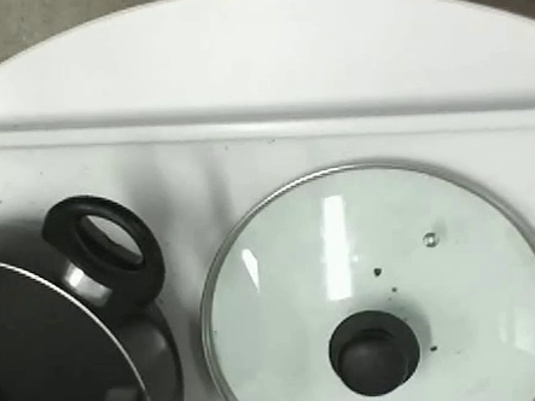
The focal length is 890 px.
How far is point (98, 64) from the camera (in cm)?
58.9
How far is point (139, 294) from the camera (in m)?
0.54
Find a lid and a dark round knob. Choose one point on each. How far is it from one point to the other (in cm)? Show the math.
Lid: at (382, 298), depth ≈ 61.5 cm
Dark round knob: at (377, 349), depth ≈ 57.5 cm
Difference across the image ≈ 3.6 cm
Depth difference = 61.5 - 57.5 = 4.0 cm
Straight-line distance = √(difference across the image² + depth difference²) = √(3.6² + 4.0²) = 5.4 cm
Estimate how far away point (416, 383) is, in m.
0.63
